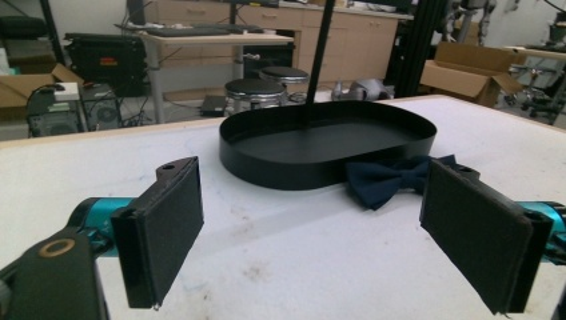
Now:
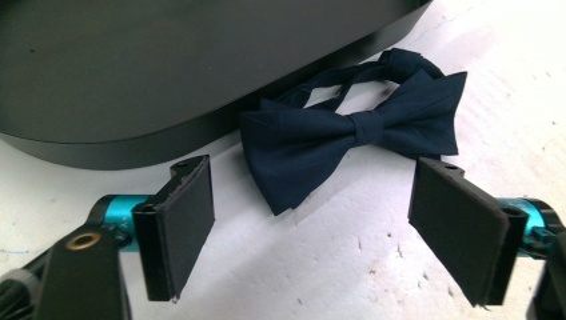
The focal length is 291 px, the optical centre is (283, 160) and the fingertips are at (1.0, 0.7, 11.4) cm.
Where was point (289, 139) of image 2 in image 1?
[368, 175]
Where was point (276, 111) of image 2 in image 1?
[361, 163]
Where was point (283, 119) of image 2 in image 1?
[365, 166]
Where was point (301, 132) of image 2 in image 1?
[374, 172]
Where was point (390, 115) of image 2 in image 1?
[418, 170]
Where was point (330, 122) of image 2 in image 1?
[387, 169]
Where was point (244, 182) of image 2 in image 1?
[346, 200]
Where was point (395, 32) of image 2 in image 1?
[417, 149]
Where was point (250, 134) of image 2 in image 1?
[350, 171]
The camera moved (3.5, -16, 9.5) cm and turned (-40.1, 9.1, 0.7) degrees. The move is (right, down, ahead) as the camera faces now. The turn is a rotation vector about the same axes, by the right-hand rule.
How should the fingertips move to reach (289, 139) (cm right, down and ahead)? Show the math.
In image 1: (368, 175)
Lens distortion: small
Corrected for the turn = (368, 175) rotated by (40.1, -9.1, -0.7) degrees = (331, -58)
Disparity in y = -58 - 139 = -197 px
Pixels from centre = -58 - 160 = -218 px
Depth = (focal length × move down - pixels from centre × move ahead) / disparity = (291 × (-16) - (-218) × 9.5) / (-197) = (-4656 - (-2071)) / (-197) = -2585 / (-197) = 13.1 cm
Right of the camera = (x - centre x) × depth / focal length = (289 - 283) × 13.1 / 291 = 0.3 cm
Down from the camera = (y - centre y) × depth / focal length = (139 - 160) × 13.1 / 291 = -0.9 cm
From the fingertips = (right, down, depth) - fingertips = (0.3, -0.9, 13.1) - (1.0, 0.7, 11.4) = (-0.7, -1.6, 1.7) cm
Between the fingers? no
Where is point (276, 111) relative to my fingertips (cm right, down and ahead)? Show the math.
In image 1: (361, 163)
Lens distortion: small
Corrected for the turn = (361, 163) rotated by (40.1, -9.1, -0.7) degrees = (325, -77)
Disparity in y = -77 - 111 = -188 px
Pixels from centre = -77 - 160 = -237 px
Depth = (focal length × move down - pixels from centre × move ahead) / disparity = (291 × (-16) - (-237) × 9.5) / (-188) = (-4656 - (-2251.5)) / (-188) = -2404.5 / (-188) = 12.8 cm
Right of the camera = (x - centre x) × depth / focal length = (276 - 283) × 12.8 / 291 = -0.3 cm
Down from the camera = (y - centre y) × depth / focal length = (111 - 160) × 12.8 / 291 = -2.2 cm
From the fingertips = (right, down, depth) - fingertips = (-0.3, -2.2, 12.8) - (1.0, 0.7, 11.4) = (-1.3, -2.9, 1.4) cm
Between the fingers? no
